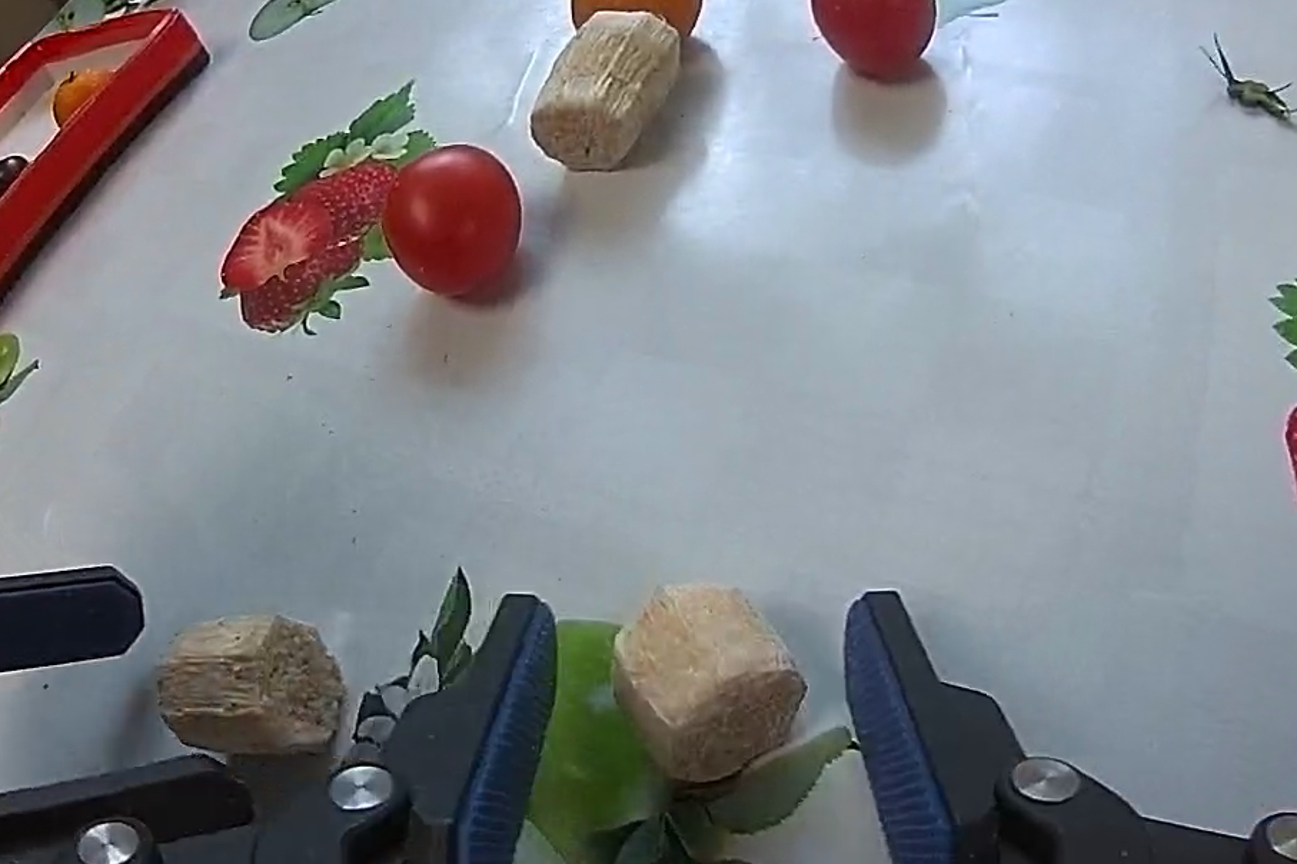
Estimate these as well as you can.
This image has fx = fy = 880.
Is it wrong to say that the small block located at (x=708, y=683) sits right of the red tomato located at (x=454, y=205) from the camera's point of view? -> No.
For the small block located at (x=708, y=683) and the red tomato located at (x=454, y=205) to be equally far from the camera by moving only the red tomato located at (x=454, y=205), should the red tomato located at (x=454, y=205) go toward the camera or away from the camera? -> Toward the camera.
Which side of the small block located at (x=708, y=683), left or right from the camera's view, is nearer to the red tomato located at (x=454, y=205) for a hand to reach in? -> Left.
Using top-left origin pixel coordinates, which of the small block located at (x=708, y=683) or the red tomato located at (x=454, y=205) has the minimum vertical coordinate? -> The red tomato.
